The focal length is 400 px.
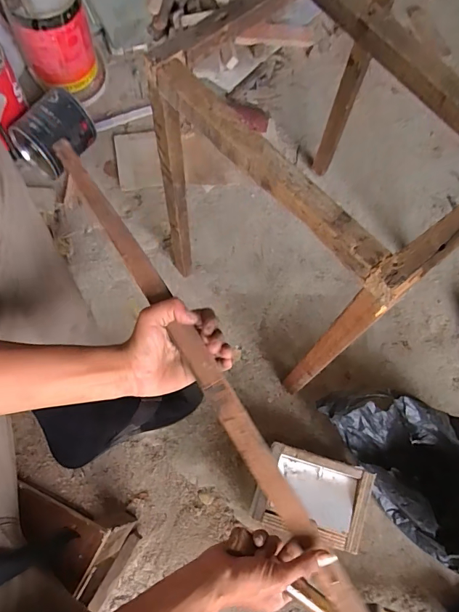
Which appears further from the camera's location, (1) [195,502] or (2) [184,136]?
(2) [184,136]

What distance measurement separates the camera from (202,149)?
1.00 metres

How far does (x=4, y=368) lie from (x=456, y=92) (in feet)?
1.61

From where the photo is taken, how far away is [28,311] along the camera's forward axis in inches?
20.06

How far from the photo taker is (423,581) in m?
0.59

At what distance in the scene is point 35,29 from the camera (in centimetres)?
88.5

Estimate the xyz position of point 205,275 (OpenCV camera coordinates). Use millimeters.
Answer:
(-50, -45, 829)

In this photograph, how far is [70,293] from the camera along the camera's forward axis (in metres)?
0.59

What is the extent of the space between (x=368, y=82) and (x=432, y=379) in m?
0.68

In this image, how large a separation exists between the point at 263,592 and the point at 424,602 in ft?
1.41

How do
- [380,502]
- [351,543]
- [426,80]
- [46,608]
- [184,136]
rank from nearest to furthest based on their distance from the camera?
1. [46,608]
2. [426,80]
3. [351,543]
4. [380,502]
5. [184,136]

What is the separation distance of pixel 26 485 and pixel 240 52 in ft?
3.33

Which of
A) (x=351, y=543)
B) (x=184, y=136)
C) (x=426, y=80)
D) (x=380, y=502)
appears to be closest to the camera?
(x=426, y=80)

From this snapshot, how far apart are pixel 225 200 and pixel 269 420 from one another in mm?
465

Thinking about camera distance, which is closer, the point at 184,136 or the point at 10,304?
the point at 10,304

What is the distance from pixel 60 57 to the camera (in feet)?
3.08

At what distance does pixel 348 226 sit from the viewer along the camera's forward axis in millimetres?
379

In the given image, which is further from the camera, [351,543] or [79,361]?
[351,543]

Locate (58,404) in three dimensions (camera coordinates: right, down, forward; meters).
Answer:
(-0.175, 0.104, 0.393)

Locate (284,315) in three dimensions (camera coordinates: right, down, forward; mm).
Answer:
(103, 31, 793)

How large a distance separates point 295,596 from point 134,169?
849mm

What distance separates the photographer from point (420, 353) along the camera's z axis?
78.1cm

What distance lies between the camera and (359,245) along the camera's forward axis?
37.0 cm
